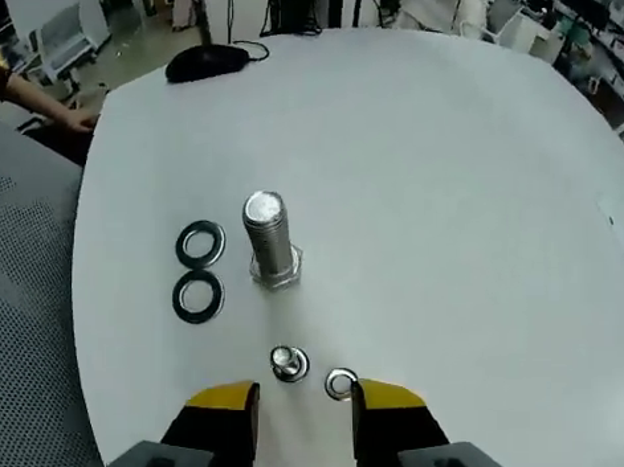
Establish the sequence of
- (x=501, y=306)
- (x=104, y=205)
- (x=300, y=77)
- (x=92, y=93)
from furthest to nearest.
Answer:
(x=92, y=93) → (x=300, y=77) → (x=104, y=205) → (x=501, y=306)

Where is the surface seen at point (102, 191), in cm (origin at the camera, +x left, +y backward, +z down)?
(20.0, -21.3, -4.7)

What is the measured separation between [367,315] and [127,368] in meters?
0.160

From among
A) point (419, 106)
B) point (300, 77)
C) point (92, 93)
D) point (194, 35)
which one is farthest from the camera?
point (194, 35)

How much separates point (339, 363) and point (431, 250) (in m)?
0.100

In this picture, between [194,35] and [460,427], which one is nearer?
[460,427]

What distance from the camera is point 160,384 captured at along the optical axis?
0.135 meters

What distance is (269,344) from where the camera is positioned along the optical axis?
0.152 meters

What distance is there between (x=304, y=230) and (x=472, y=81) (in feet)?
1.239

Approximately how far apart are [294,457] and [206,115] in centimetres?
30.3

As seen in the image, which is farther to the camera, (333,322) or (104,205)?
(104,205)

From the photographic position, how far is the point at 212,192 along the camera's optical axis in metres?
0.207

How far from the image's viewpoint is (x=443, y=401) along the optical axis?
13.4 cm

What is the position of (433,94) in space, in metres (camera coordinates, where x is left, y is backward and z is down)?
(-0.152, -0.294, -0.175)

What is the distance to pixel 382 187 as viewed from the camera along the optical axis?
8.35 inches

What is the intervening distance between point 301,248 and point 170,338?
104mm

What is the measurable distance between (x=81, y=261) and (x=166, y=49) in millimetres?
3410

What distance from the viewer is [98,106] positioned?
1873 millimetres

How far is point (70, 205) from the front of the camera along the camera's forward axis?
21.2 cm

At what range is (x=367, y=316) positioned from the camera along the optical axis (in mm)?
161

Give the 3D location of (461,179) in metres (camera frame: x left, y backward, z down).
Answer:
(-0.133, -0.222, -0.051)

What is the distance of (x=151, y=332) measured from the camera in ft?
0.498

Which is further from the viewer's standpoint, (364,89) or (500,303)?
(364,89)
